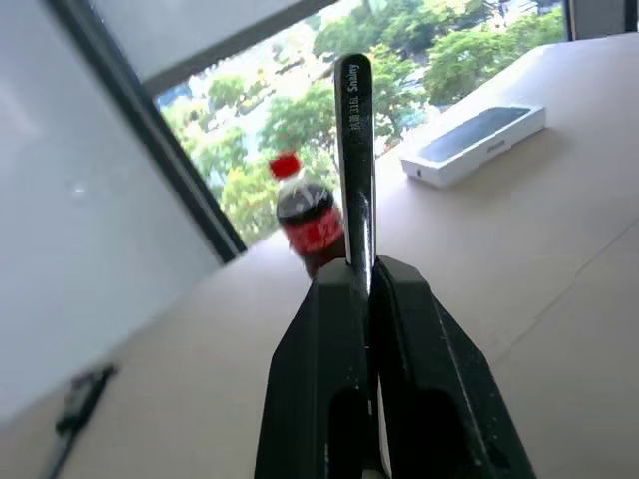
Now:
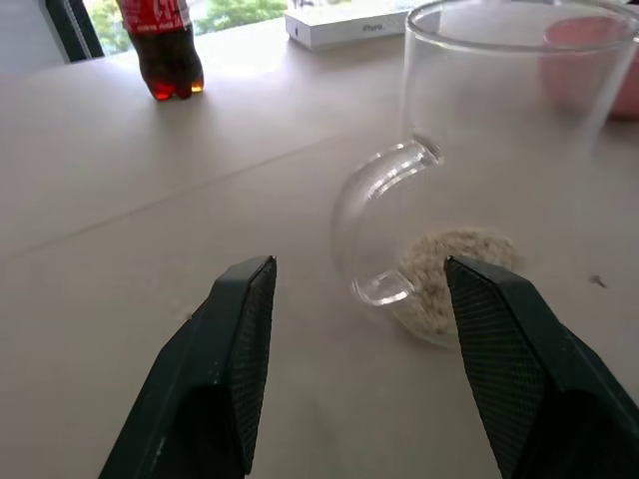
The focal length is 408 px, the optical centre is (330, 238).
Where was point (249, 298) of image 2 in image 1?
on the gripper
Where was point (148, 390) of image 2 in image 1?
on the gripper
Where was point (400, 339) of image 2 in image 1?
out of view
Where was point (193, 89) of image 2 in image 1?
hidden
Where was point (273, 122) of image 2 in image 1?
hidden
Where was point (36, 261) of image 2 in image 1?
out of view
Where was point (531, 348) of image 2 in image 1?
on the gripper
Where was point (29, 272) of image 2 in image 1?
out of view
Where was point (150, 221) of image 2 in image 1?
out of view
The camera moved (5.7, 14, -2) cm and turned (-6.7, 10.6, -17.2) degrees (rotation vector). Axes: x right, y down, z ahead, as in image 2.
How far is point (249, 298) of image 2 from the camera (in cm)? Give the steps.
Same point in image 1: it moves with the camera, so can't triangulate
Depth ≈ 7.4 cm
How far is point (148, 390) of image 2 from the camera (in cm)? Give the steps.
Same point in image 1: it moves with the camera, so can't triangulate
Depth ≈ 6.1 cm
